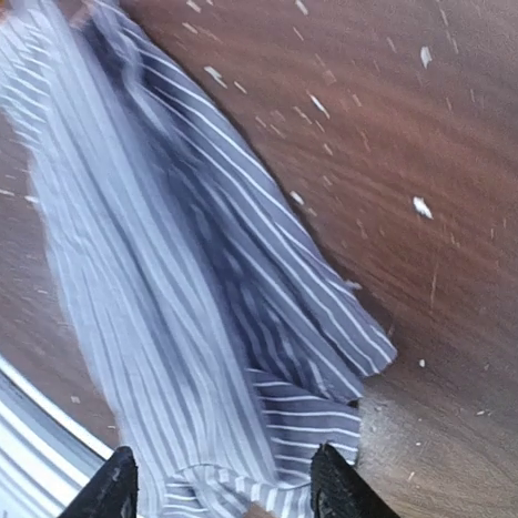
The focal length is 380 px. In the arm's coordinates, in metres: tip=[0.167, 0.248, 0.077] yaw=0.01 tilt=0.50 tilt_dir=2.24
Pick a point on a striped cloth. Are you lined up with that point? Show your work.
Striped cloth: pixel (229, 346)
Where the gripper would land: (264, 400)
Error right in the picture ≈ -0.014 m
Error up in the picture ≈ 0.022 m
Picture right, in the arm's axes = (cos(yaw), sin(yaw)) = (cos(0.01), sin(0.01)) = (1.000, 0.010)
Picture up, in the arm's axes = (-sin(yaw), cos(yaw)) = (-0.010, 1.000)
Move = error right × picture right + error up × picture up = -0.014 × (1.000, 0.010) + 0.022 × (-0.010, 1.000) = (-0.014, 0.022) m
Goal = tip + move = (0.167, 0.248) + (-0.014, 0.022) = (0.153, 0.270) m
Distance to move = √((-0.014)² + 0.022²) = 0.026 m
Lined up (within 0.02 m)? 0.026 ≥ 0.02, so no
